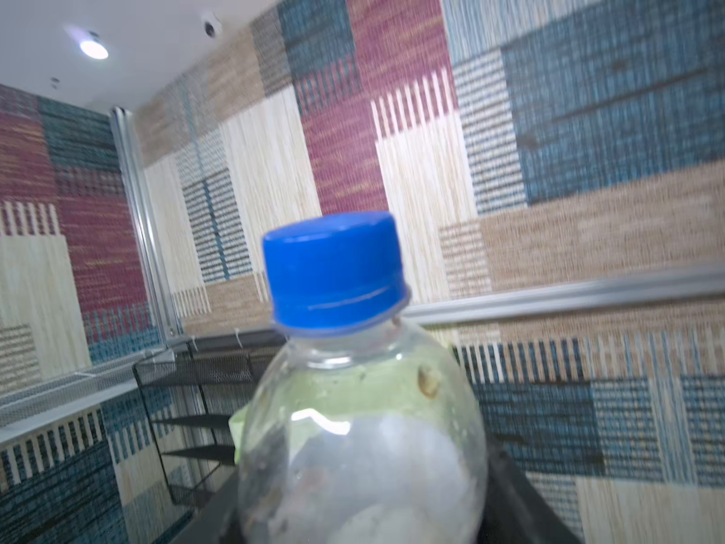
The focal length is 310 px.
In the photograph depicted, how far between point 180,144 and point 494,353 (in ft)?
2.52

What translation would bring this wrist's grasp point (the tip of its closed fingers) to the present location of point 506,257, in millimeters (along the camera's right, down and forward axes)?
(218, -70, 363)

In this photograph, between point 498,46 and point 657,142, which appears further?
point 498,46

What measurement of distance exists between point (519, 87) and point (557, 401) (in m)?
0.44

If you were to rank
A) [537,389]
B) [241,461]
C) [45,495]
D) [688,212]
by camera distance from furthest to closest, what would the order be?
1. [45,495]
2. [537,389]
3. [688,212]
4. [241,461]

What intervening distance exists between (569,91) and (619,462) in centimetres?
49.5

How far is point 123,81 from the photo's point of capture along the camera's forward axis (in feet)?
2.19

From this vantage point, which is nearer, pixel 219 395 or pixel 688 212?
pixel 688 212

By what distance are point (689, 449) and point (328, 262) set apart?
1.969 feet

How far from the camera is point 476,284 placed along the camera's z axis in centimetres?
48.4

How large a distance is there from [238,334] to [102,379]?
244 mm

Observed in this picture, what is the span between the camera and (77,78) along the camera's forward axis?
0.64 metres

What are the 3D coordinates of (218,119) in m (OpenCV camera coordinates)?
(-0.297, -0.296, 0.649)

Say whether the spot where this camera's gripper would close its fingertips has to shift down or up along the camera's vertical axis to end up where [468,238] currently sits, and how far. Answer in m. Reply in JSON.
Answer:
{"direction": "up", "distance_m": 0.099}

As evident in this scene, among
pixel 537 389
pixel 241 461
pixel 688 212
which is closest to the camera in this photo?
pixel 241 461

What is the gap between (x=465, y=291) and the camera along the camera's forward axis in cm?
49.3

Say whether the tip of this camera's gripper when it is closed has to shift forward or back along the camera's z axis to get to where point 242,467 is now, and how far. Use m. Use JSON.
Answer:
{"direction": "back", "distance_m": 0.024}

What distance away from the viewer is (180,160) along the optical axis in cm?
71.7

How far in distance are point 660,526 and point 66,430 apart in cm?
101.2

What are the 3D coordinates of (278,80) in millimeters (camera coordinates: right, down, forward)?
(-154, -332, 571)

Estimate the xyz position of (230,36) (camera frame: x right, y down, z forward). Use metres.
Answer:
(-0.253, -0.427, 0.601)

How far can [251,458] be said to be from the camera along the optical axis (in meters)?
0.07

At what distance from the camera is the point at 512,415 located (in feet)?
1.60

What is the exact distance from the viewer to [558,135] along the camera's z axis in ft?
1.32

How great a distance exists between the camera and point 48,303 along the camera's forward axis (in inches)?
24.76

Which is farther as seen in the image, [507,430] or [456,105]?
[507,430]

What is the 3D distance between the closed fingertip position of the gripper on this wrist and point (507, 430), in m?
0.50
